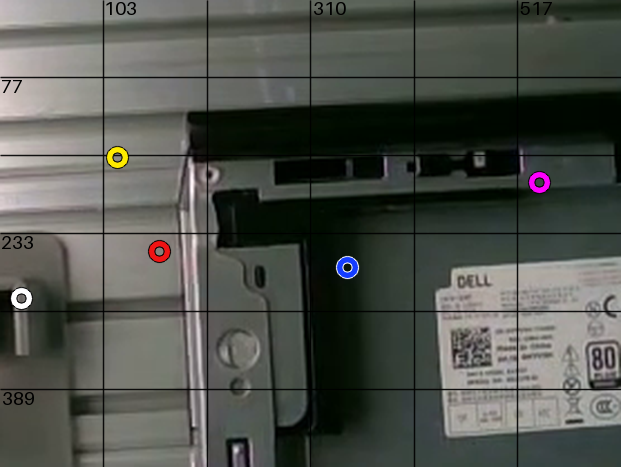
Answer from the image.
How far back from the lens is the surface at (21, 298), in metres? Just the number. 0.322
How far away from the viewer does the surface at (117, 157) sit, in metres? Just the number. 0.373
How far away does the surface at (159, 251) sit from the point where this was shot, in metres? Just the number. 0.373
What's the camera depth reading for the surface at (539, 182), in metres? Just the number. 0.226
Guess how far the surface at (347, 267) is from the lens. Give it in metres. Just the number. 0.226
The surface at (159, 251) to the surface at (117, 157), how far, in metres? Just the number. 0.044
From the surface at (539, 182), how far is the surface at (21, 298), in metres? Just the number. 0.193
